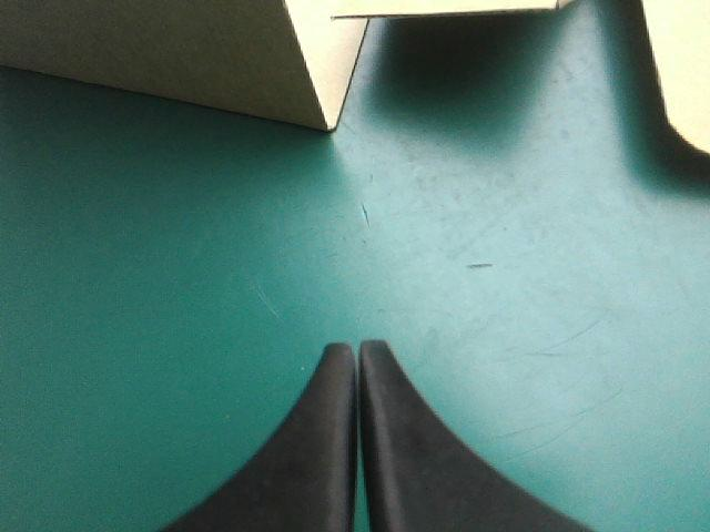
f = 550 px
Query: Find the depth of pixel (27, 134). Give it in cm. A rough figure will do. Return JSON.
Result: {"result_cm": 26}
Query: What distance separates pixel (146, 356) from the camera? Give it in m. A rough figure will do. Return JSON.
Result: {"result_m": 0.22}
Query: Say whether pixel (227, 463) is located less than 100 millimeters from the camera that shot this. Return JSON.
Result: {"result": false}
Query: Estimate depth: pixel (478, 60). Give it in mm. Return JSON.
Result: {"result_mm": 240}
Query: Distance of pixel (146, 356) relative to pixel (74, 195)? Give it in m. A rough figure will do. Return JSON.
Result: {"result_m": 0.08}
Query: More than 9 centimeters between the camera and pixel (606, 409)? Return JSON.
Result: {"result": true}
